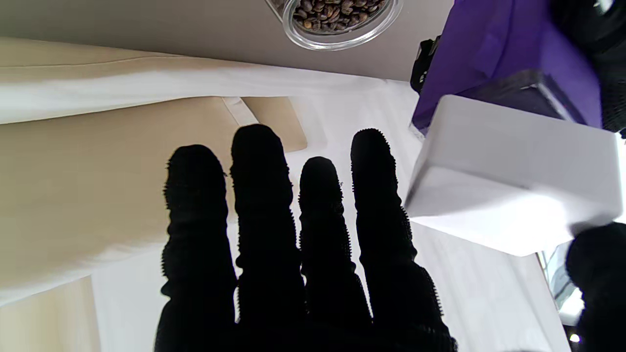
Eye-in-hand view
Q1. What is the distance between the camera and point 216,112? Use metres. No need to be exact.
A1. around 0.44 metres

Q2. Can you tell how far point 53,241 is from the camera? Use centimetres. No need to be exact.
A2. around 29 centimetres

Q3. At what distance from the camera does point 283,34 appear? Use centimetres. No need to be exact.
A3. around 44 centimetres

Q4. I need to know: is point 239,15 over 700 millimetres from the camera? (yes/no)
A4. no

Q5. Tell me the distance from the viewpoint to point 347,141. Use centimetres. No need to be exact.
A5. around 56 centimetres

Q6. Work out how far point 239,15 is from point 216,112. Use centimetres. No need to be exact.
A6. around 15 centimetres

